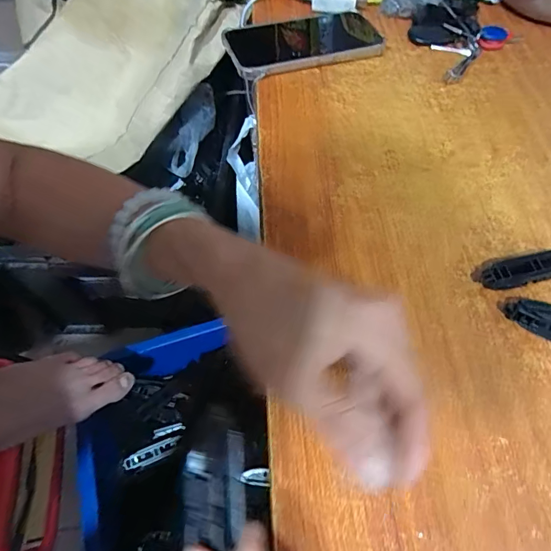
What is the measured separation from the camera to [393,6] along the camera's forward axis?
1.511ft

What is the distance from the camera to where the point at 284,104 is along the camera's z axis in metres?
0.390

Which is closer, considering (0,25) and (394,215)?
(394,215)

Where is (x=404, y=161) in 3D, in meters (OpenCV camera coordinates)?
(0.119, -0.104, 0.343)

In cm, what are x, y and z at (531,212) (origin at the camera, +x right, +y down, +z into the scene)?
(21.9, -5.4, 30.8)

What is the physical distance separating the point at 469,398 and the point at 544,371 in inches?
2.23

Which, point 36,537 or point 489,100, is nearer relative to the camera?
point 489,100

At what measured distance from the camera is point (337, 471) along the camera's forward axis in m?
0.220

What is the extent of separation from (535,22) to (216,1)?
1.492 feet

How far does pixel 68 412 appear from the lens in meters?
0.439

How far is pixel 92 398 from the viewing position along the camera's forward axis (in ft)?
1.517

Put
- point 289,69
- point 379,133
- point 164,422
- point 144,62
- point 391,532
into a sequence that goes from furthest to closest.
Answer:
point 144,62, point 164,422, point 289,69, point 379,133, point 391,532

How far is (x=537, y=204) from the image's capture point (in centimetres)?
31.2

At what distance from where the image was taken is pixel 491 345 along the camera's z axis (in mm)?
251

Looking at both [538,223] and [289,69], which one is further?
[289,69]

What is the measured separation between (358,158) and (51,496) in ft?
1.671

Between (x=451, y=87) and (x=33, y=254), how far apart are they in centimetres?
64.8

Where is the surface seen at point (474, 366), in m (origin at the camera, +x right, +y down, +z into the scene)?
(0.132, 0.059, 0.245)

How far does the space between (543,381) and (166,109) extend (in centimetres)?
66.9

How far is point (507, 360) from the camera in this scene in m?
0.245

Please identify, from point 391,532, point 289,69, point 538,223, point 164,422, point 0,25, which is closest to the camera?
point 391,532

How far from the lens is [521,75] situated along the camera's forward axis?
16.29 inches

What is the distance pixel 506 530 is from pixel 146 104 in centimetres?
73.4
